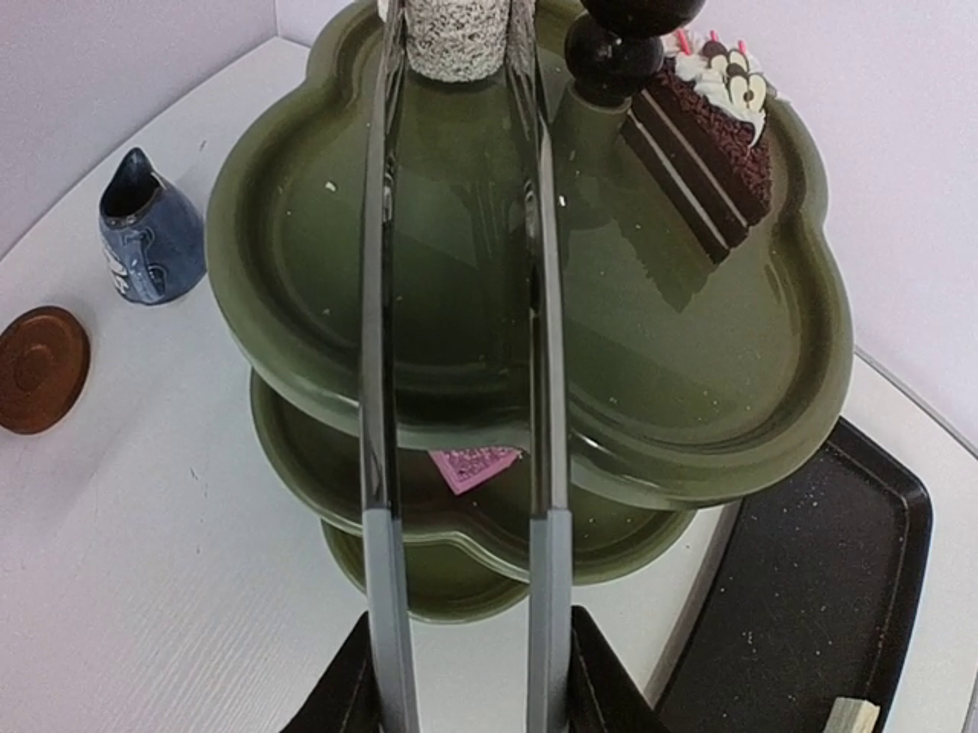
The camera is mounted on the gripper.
Which way must the camera pan, left or right, for the top tier to leave the frame without ever passing the middle?
=> left
If you covered the half of the photo that doesn't show the brown coaster at pixel (43, 367), which half would stay visible, right or left?
=> left
